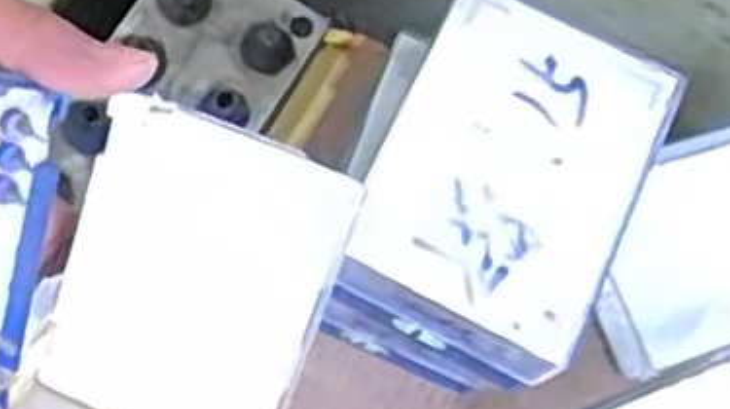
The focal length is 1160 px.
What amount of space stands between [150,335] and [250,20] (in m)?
0.189

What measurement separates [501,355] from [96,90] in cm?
15.1

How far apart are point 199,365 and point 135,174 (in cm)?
6.2

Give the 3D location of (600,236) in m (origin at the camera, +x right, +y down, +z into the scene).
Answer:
(0.070, 0.009, 0.362)

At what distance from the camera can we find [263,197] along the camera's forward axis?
327 mm

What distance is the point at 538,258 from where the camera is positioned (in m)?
0.357

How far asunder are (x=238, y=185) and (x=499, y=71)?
0.098m

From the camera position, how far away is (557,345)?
352 mm

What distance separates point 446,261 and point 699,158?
0.191m

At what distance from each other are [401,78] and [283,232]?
116 millimetres

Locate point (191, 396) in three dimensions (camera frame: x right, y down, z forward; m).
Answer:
(-0.053, 0.058, 0.353)

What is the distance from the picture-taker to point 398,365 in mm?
441

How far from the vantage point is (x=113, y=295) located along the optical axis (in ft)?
1.146

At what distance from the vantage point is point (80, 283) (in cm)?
34.9

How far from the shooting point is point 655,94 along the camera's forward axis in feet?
1.258

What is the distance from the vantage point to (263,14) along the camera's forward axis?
0.498m

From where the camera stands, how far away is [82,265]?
34.7 cm

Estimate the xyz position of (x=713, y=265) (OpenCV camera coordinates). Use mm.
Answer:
(138, 24, 485)
